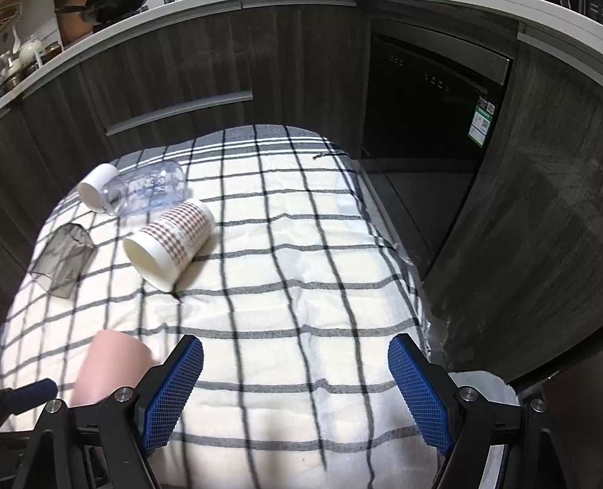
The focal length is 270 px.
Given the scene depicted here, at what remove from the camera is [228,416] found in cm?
18.7

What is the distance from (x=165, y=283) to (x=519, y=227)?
48.6 cm

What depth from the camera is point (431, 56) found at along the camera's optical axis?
440 mm

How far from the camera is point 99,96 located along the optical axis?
683 mm

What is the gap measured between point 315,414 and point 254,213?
0.809 ft

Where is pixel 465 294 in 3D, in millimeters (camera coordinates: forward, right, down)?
(506, 351, 100)

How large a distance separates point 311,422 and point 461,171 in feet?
1.673

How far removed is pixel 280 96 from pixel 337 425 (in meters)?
0.966

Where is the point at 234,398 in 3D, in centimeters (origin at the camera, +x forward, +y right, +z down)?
(19.7, -5.6, 12.8)

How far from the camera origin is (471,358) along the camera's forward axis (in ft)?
1.562

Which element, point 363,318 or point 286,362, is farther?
point 363,318

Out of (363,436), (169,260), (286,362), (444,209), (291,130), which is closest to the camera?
(363,436)

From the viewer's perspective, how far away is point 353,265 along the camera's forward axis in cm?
28.5

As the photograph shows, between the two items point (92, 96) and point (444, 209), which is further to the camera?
point (92, 96)

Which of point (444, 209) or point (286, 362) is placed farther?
point (444, 209)

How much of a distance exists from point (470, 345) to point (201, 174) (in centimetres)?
62.5

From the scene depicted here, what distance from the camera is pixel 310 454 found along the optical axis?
0.165 metres

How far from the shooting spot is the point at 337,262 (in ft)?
0.945

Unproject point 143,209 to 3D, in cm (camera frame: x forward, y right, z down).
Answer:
(34.2, -22.3, -5.3)

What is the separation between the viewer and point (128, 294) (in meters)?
0.267

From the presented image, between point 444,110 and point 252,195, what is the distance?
0.436m

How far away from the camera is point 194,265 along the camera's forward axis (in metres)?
0.293

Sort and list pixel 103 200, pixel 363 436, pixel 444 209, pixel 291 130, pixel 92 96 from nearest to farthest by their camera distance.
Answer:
1. pixel 363 436
2. pixel 103 200
3. pixel 291 130
4. pixel 444 209
5. pixel 92 96
